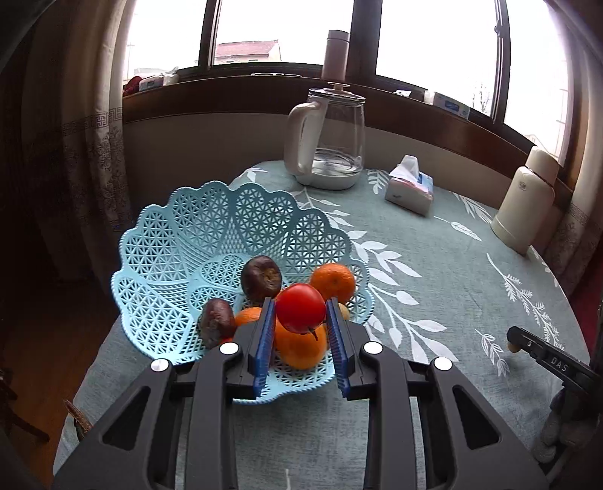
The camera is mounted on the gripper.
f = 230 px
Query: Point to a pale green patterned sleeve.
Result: No pale green patterned sleeve in this image
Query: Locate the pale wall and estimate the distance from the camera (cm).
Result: (x=211, y=151), 64.7 centimetres
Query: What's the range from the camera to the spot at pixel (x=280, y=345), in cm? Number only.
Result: 14.8
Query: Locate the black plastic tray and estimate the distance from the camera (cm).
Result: No black plastic tray in this image
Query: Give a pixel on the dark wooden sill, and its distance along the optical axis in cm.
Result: (x=433, y=113), 48.8 centimetres
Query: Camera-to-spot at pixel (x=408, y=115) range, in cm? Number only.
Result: 51.3
